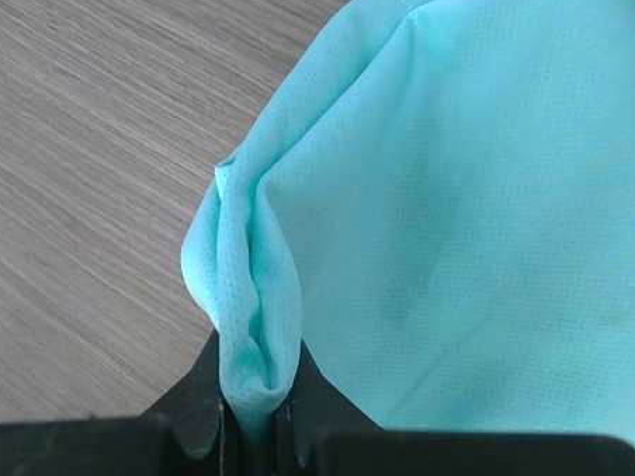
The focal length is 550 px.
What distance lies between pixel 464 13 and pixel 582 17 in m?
0.030

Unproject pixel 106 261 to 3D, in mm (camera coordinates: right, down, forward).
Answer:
(-100, 11, 252)

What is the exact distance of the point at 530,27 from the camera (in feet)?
0.504

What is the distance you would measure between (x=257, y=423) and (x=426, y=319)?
88 mm

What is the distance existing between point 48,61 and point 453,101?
190mm

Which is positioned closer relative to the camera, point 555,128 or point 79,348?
point 555,128

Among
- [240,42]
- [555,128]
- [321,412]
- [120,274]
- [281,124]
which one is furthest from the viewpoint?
[120,274]

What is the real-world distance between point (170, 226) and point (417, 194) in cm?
12.2

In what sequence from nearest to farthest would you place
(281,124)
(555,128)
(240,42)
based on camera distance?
(281,124)
(555,128)
(240,42)

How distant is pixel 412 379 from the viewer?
0.172m

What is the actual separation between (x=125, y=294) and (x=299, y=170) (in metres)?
0.148

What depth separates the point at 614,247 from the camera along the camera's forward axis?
0.155 meters

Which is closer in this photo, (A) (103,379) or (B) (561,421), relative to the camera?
(B) (561,421)

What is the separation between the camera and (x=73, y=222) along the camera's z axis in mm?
255

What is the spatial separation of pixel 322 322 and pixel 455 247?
0.045 meters

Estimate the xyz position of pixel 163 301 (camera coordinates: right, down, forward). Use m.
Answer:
(-0.070, 0.029, 0.245)

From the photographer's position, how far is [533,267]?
162 mm

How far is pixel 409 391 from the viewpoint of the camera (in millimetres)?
173

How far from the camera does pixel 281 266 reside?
0.112 metres

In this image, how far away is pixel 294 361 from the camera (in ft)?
0.332

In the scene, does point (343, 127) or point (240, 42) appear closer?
point (343, 127)

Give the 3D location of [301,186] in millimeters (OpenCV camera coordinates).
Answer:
(-4, -13, 138)

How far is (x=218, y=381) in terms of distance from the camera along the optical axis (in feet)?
0.319
